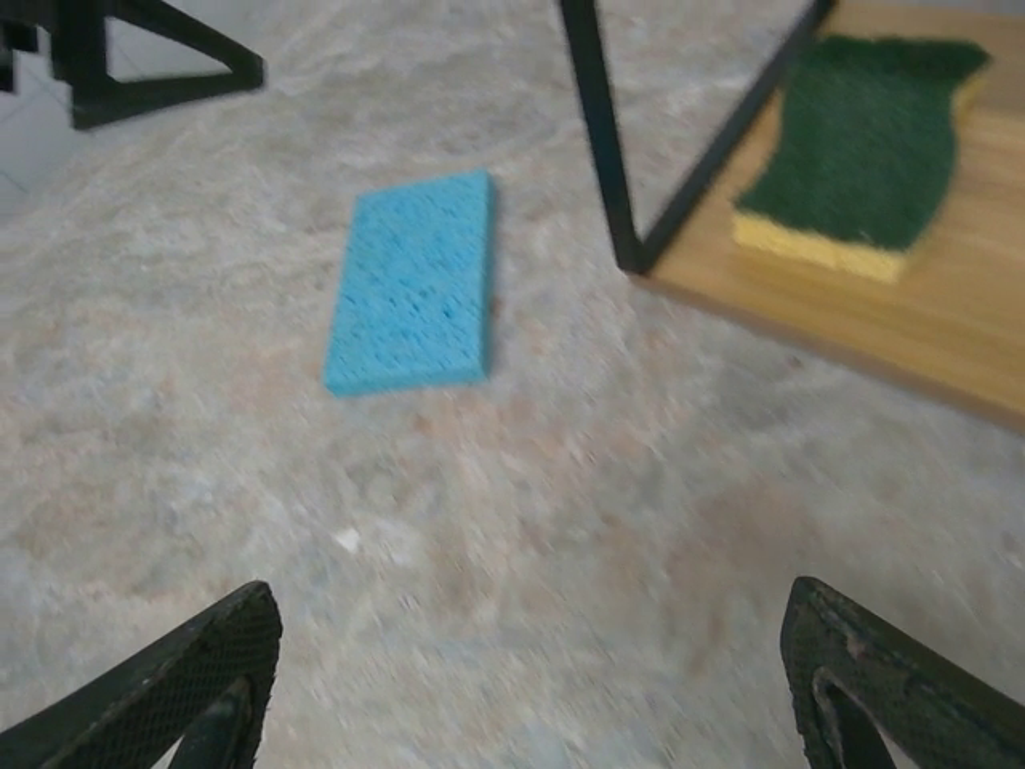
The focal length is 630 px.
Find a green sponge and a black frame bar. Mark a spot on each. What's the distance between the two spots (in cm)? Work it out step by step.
Green sponge: at (852, 185), depth ≈ 22.7 cm
Black frame bar: at (635, 252), depth ≈ 24.8 cm
Gap across the image ≈ 7.9 cm
Depth gap = 24.8 - 22.7 = 2.1 cm
Straight-line distance = sqrt(gap across the image^2 + depth gap^2) = sqrt(7.9^2 + 2.1^2) = 8.2 cm
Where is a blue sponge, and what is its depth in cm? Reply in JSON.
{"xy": [414, 292], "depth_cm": 29.1}
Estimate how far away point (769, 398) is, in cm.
23.5
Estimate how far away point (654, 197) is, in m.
0.30
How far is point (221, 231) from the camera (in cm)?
37.9
